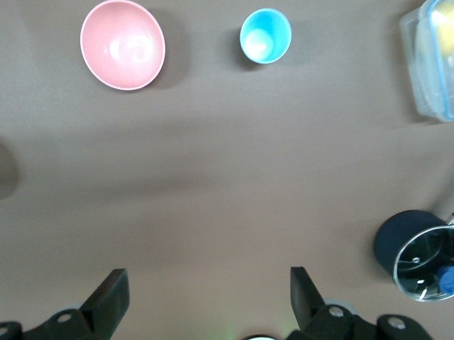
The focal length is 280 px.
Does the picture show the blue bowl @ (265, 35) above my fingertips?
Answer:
yes
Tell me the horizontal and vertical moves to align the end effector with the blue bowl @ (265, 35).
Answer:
0.078 m right, 0.258 m up
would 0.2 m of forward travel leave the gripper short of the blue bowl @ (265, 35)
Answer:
yes
